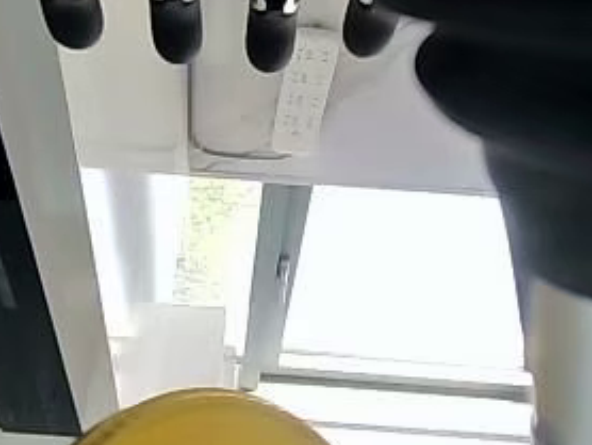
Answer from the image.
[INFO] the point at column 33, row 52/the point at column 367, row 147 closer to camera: point at column 33, row 52
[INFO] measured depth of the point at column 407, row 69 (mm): 950
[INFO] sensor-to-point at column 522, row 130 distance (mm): 61
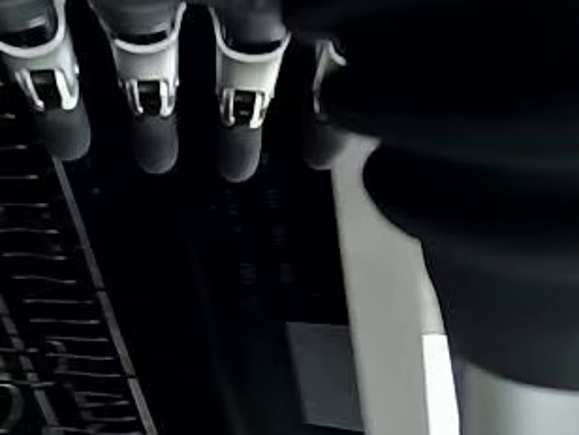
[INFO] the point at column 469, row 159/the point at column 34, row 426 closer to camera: point at column 469, row 159
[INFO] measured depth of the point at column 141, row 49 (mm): 138
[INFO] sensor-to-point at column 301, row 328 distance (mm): 373
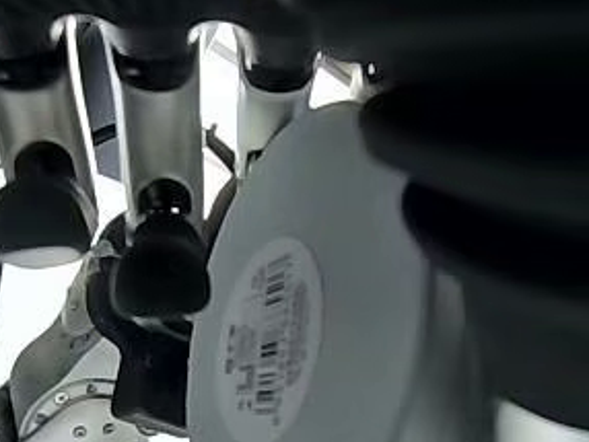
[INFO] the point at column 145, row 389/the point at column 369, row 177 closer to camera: point at column 369, row 177
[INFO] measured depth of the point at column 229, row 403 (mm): 115
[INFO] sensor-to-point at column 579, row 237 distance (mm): 61
